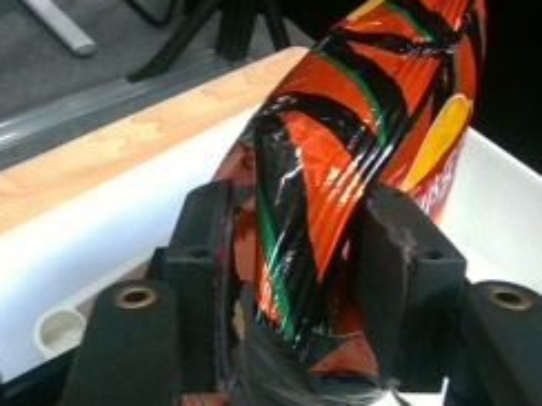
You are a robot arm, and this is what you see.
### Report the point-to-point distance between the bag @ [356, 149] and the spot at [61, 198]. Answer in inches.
10.9 inches

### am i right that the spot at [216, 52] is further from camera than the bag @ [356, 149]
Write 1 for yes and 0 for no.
1

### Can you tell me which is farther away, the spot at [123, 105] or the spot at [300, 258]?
The spot at [123, 105]

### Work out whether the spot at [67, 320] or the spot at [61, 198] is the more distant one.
The spot at [61, 198]

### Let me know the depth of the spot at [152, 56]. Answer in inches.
58.3 inches

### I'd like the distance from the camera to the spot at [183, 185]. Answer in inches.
13.5 inches

